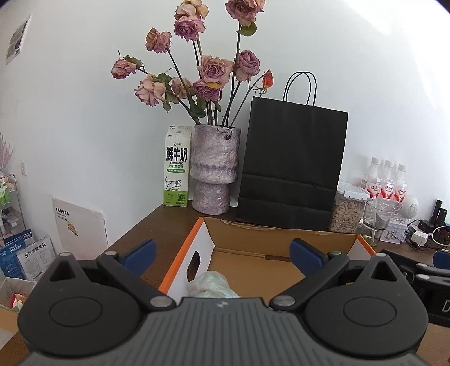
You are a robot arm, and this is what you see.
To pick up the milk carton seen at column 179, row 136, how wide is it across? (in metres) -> 0.072 metres, roughly.
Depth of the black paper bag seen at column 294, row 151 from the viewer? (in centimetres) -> Estimated at 51.0 centimetres.
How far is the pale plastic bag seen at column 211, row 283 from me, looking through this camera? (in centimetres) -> That's 24.5 centimetres.
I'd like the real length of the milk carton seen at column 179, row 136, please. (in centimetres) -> Roughly 23.6 centimetres at its longest.
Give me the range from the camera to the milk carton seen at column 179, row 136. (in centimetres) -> About 57.2 centimetres.
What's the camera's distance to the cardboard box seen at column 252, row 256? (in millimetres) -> I'd say 409 millimetres.
